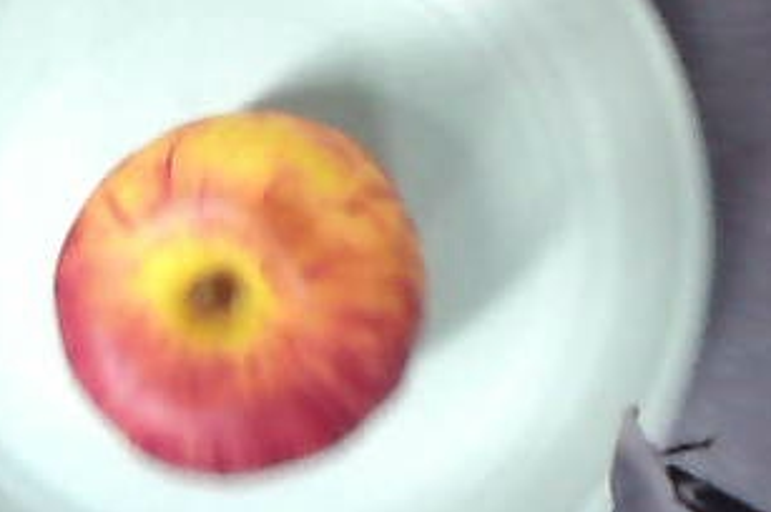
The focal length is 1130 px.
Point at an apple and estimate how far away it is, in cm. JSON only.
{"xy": [242, 269], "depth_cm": 19.5}
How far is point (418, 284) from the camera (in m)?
0.20
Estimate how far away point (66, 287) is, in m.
0.21
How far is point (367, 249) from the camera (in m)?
0.20
